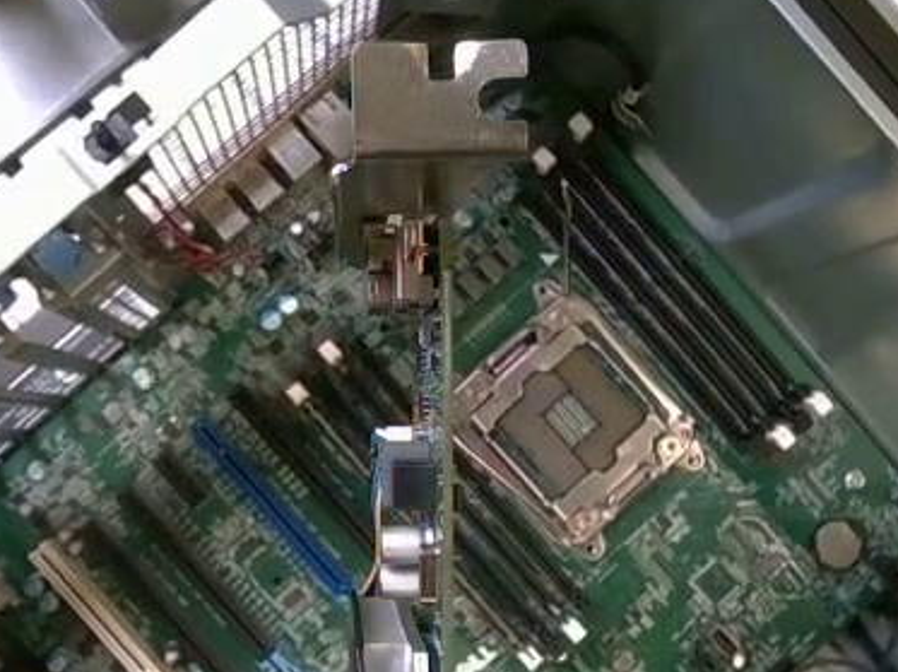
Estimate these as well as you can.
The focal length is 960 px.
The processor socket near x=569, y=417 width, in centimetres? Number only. 8.2
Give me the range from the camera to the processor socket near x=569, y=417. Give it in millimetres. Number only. 390
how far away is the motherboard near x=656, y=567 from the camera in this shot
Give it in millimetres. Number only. 393
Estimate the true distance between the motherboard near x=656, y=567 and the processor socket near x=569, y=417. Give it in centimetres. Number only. 7.2
